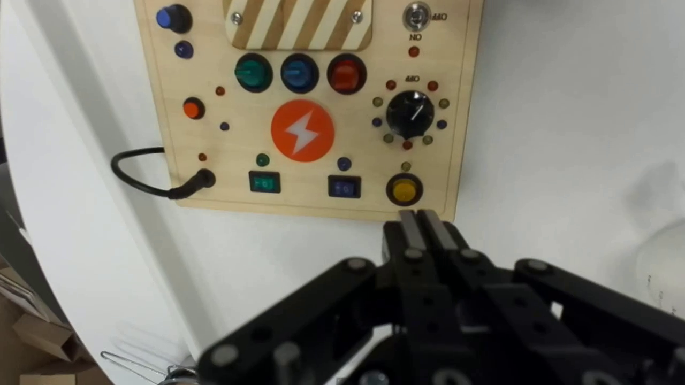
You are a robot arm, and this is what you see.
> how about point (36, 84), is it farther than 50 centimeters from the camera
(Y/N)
N
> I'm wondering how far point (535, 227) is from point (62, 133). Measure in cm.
Looks like 35.8 centimeters.
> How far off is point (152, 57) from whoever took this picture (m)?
Approximately 0.239 meters.
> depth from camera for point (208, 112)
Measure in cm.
It's roughly 24.8 centimeters from the lens.
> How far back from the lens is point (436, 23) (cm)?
I'd say 20.7 centimeters.
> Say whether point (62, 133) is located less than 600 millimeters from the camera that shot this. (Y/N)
Y
